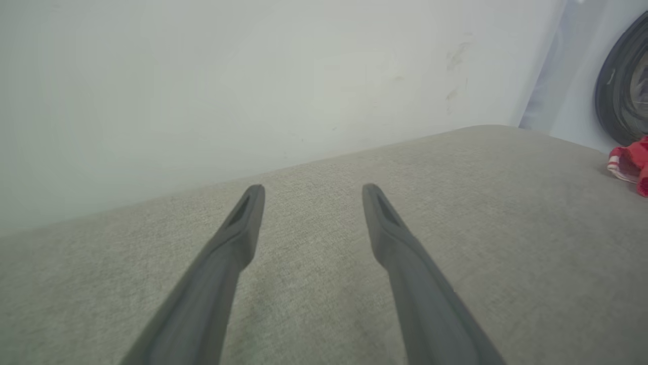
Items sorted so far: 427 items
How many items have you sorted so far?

427 items

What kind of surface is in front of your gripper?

A plain grey surface

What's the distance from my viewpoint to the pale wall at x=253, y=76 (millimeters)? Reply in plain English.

From the viewpoint of this photo, the pale wall at x=253, y=76 is 386 mm away.

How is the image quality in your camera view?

The picture looks hazy and low in contrast.

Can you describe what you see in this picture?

Two grey gripper fingers reach over a mostly empty grey surface beside a pale wall, with a bit of red and white material and a dark, rounded object at the right edge.

